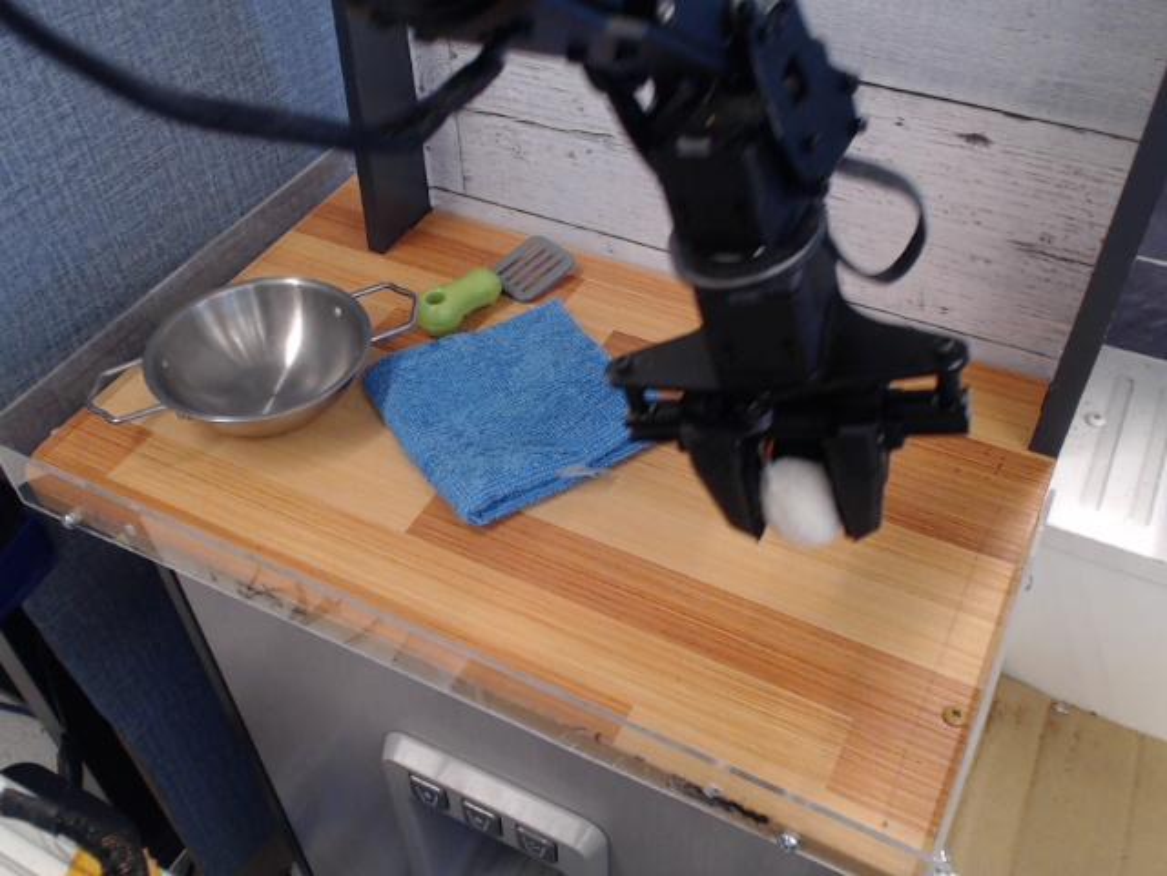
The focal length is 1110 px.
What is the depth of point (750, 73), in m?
0.27
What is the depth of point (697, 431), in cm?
32.8
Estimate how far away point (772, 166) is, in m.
0.26
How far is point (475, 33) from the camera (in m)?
0.22
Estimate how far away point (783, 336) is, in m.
0.29
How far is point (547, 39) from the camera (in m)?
0.22
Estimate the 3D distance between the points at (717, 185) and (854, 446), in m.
0.09
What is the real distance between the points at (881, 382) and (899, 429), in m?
0.02
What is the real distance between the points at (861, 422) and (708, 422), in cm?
4.5
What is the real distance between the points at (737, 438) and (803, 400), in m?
0.02
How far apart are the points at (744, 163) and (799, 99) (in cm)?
2.8
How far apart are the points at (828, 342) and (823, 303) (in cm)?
1.2
